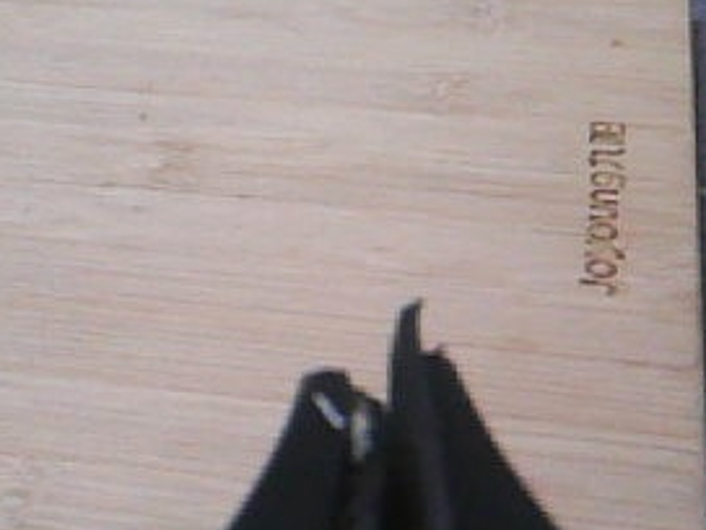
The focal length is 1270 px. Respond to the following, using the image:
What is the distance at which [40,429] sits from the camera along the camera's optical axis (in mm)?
287

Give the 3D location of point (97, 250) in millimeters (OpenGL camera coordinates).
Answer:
(-65, 4, -329)

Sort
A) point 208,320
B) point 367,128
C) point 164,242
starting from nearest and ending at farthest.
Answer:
point 208,320, point 164,242, point 367,128

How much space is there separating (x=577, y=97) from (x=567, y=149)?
0.084 ft

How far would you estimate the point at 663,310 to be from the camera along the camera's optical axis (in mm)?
304

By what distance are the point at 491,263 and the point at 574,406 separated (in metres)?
0.048

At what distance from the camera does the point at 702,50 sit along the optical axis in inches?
16.28

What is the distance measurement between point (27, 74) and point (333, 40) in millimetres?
95

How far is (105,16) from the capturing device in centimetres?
41.4

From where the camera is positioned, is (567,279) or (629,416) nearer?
(629,416)

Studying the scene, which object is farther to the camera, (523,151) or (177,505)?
(523,151)

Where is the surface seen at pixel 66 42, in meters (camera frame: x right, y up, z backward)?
(-0.091, 0.070, -0.403)

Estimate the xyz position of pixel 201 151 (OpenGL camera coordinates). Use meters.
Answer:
(-0.043, 0.032, -0.357)

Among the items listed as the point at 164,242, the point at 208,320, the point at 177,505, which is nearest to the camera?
the point at 177,505

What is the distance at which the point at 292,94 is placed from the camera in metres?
0.376

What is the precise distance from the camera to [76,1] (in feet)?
1.382

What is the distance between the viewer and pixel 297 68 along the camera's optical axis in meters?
0.386

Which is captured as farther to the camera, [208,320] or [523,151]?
[523,151]

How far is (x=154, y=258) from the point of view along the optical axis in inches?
12.81

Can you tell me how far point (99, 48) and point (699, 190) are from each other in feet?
0.617

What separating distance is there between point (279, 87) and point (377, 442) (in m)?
0.289

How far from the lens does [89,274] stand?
32.3 centimetres

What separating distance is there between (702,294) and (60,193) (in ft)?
0.554
